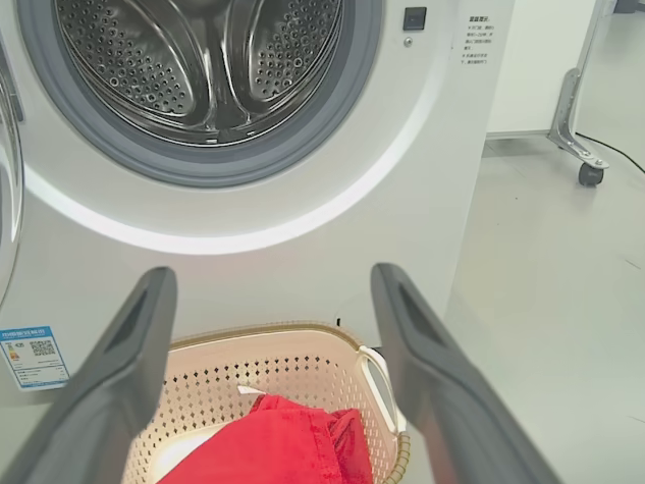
Of the point at x=192, y=441 and the red clothes @ x=266, y=472, the camera is farther from the point at x=192, y=441.
As far as I can tell, the basket @ x=387, y=472 is 45.7 centimetres from the camera.
Going straight from the basket @ x=387, y=472 to the point at x=581, y=296 covers 54.2 centimetres.
